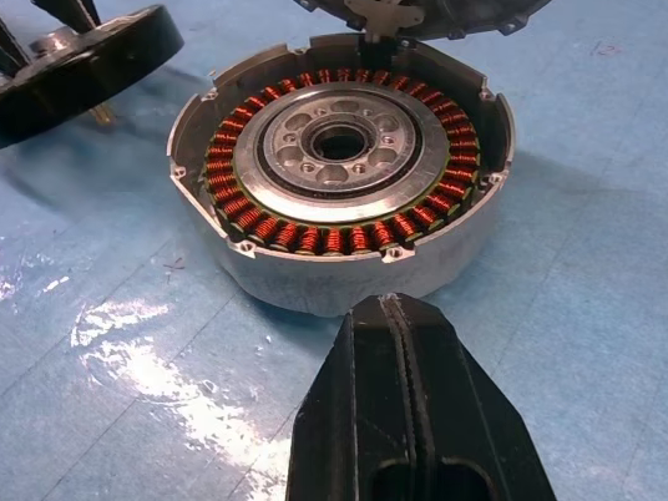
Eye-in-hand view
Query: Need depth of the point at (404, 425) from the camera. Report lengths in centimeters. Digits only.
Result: 6
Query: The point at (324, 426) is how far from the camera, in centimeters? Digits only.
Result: 7
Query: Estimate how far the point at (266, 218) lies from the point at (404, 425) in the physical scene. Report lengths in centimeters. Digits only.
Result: 8
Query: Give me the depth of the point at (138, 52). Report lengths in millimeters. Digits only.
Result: 165
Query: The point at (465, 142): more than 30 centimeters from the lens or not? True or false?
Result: False.
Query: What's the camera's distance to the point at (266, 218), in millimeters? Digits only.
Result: 135
